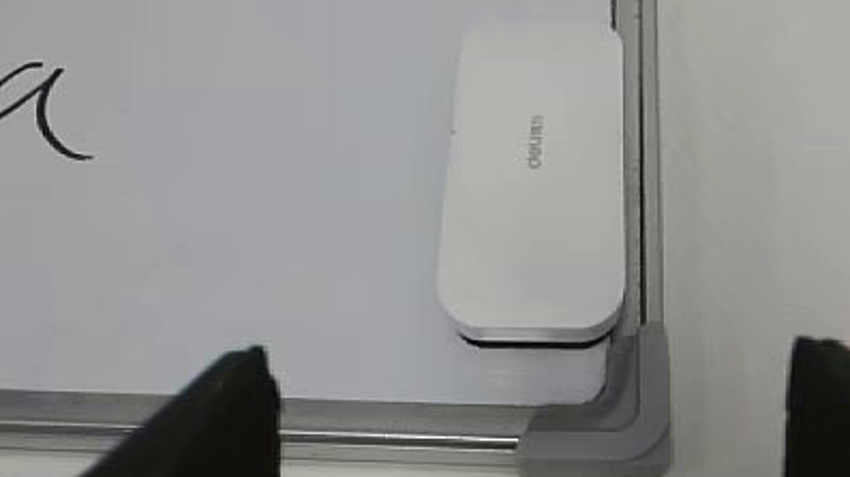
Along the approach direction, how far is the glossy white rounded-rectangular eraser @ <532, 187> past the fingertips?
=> About 10.3 inches.
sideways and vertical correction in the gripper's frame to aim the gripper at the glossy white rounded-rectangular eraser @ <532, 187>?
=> Move 0.3 inches right and 3.5 inches down.
